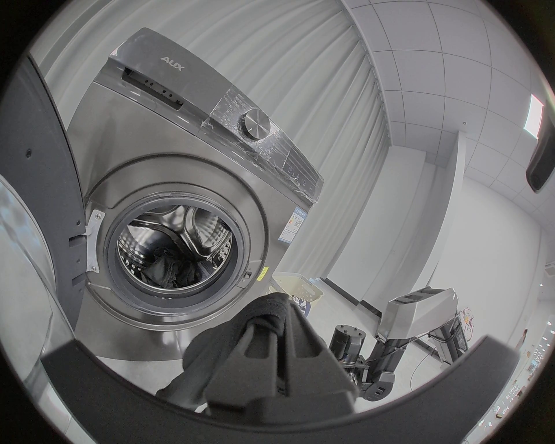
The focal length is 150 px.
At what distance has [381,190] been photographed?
2.244 metres

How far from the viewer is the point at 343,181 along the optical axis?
156.4 centimetres

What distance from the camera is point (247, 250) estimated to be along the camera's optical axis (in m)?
0.389

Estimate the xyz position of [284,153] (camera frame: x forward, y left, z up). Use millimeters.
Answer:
(326, -16, 157)

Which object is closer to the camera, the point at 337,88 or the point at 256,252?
the point at 256,252

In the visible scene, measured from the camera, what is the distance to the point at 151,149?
0.176 m

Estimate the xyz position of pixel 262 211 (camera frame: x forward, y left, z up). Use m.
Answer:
(0.362, 0.036, 0.024)

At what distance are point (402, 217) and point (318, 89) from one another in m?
2.251

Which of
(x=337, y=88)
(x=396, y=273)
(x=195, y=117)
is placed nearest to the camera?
(x=195, y=117)

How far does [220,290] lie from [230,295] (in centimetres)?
4.9

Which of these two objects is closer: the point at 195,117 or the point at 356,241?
the point at 195,117

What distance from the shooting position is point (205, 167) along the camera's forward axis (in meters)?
0.249

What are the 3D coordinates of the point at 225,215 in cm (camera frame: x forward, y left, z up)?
(30.7, 11.0, 1.3)

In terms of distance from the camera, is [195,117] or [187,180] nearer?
[195,117]

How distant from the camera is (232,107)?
220mm

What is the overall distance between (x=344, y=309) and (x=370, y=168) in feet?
6.668

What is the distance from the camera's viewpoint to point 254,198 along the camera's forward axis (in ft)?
1.105

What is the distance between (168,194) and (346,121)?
5.245ft

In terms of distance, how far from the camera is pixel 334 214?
1.722 metres

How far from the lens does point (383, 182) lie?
225.7 centimetres

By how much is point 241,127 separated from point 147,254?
1.850 ft

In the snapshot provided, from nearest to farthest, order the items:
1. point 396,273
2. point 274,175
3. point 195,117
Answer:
point 195,117 < point 274,175 < point 396,273

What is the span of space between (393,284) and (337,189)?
1.808 metres
